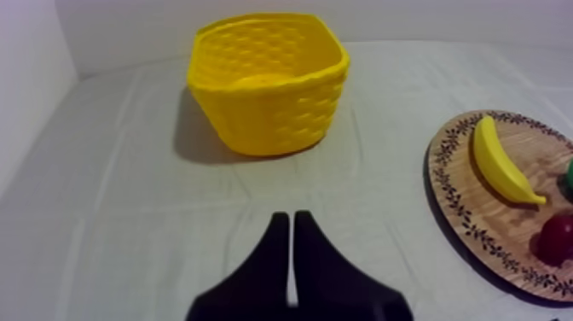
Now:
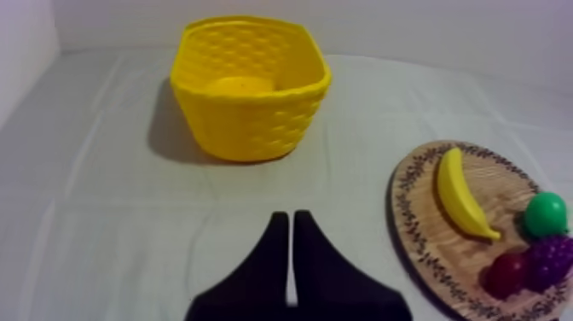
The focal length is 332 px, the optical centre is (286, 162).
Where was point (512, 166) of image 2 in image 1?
[547, 128]
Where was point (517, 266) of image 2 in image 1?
[567, 229]
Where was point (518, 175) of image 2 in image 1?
[554, 137]
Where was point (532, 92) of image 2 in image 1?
[555, 55]
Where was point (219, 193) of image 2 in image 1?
[251, 190]
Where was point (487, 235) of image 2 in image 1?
[533, 201]
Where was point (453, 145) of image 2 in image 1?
[484, 114]
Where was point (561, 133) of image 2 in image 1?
out of view
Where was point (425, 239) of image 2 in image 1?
[469, 211]
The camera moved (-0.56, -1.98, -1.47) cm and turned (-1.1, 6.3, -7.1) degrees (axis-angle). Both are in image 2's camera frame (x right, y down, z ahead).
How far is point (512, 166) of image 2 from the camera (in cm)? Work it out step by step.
In image 1: (547, 128)
Lens distortion: too large to triangulate
Estimated depth ≈ 48.8 cm
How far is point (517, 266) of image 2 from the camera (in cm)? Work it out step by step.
In image 1: (567, 229)
Lens distortion: too large to triangulate
Estimated depth ≈ 29.7 cm
